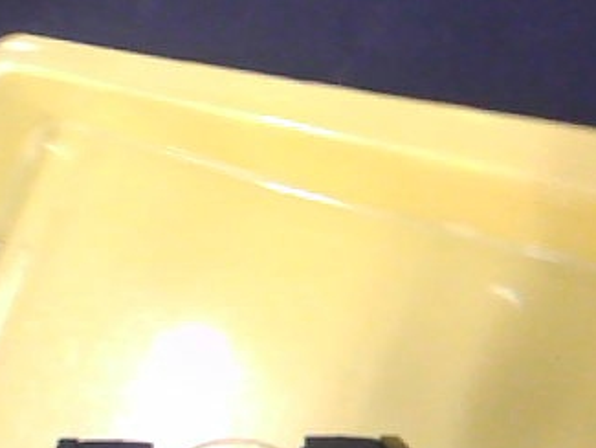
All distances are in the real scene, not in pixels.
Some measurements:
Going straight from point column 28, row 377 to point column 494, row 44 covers 19.3 cm.
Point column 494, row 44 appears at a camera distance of 24.5 cm.
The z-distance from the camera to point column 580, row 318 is 20.8 cm.
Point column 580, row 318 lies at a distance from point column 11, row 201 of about 22.2 cm.
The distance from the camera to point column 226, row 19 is 31.2 cm.
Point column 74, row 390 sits 30.1 cm from the camera.
